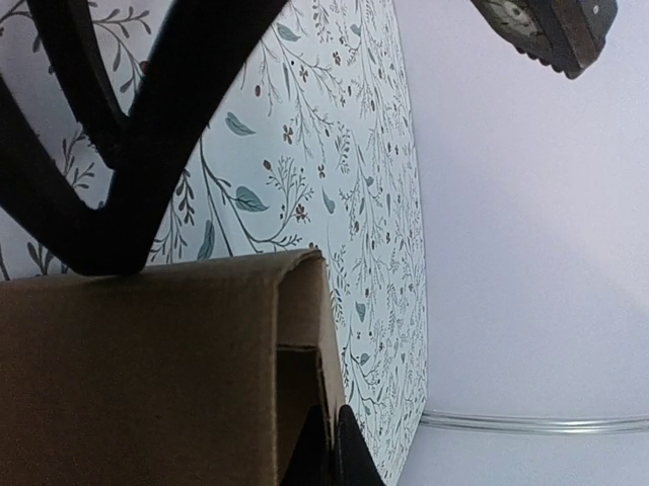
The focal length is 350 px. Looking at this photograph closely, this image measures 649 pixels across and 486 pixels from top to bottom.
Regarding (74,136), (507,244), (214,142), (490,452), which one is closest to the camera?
(74,136)

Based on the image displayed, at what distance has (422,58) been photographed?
0.564 metres

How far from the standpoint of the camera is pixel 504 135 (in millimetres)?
547

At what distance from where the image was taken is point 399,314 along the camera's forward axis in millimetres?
501

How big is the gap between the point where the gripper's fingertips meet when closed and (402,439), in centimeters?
59.6

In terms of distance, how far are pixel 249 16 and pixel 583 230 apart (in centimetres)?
69.9

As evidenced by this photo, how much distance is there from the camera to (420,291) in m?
0.638

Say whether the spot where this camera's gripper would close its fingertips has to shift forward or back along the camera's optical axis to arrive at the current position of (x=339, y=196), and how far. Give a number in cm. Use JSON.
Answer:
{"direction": "forward", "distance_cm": 22.1}

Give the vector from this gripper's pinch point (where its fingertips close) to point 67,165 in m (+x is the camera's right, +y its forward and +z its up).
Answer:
(-0.098, 0.009, 0.081)

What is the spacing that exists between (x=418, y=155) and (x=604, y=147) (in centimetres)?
36.4

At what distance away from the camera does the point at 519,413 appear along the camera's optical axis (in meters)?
0.684

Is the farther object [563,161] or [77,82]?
[563,161]

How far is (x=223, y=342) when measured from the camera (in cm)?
4.9

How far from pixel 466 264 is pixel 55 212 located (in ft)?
2.258

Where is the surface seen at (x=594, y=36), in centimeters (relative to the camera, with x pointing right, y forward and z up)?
(5.9, 5.0, 4.5)

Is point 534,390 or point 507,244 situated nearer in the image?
point 507,244

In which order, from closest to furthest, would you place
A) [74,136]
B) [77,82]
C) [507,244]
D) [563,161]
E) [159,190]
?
[159,190] → [77,82] → [74,136] → [563,161] → [507,244]

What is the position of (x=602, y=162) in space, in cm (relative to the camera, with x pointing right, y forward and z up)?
(49.9, 47.5, 14.2)

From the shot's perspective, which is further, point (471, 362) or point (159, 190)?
point (471, 362)

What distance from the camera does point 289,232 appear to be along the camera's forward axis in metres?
0.242

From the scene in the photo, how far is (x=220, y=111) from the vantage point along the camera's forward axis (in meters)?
0.178

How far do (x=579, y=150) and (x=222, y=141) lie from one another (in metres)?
0.607

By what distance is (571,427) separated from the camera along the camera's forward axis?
24.03 inches

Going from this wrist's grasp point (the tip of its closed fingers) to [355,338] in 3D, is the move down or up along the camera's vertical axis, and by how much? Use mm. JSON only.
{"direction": "down", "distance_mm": 49}

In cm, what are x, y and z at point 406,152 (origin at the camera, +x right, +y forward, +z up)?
(13.2, 55.1, 14.7)

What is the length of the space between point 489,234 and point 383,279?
0.305 meters

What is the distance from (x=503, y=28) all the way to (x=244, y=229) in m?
0.166
